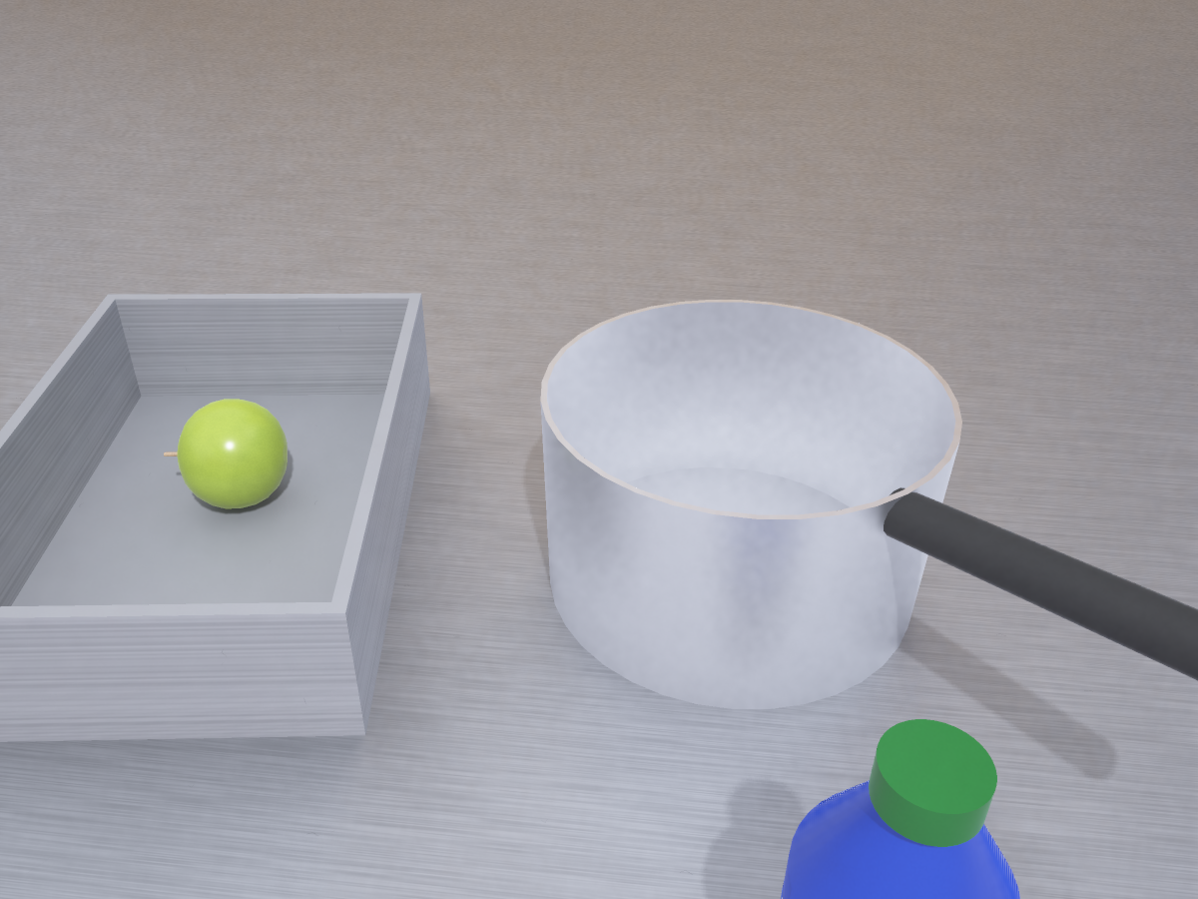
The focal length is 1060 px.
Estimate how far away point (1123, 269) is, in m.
0.911
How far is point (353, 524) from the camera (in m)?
0.488
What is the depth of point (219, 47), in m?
1.492
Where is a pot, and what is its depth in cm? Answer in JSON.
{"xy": [777, 449], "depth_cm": 63.7}
